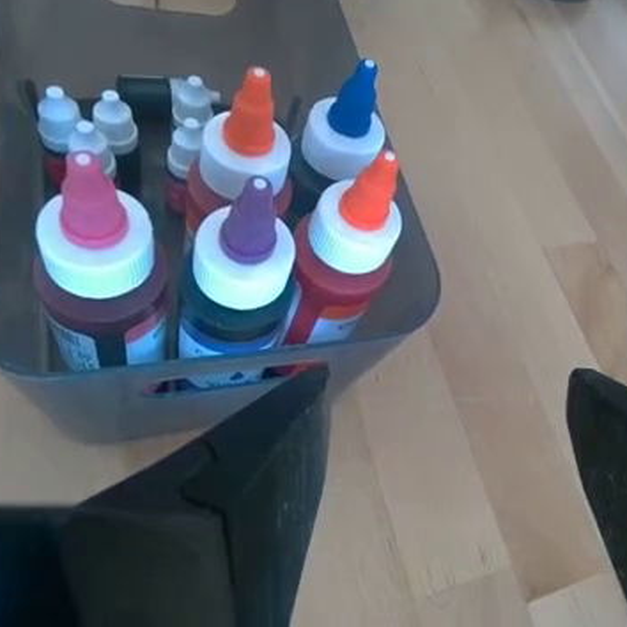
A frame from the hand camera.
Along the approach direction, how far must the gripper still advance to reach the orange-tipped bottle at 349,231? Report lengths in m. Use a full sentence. The along-axis distance from the fingertips to the orange-tipped bottle at 349,231 works out to 0.064 metres.
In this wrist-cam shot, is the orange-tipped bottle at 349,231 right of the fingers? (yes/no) No.
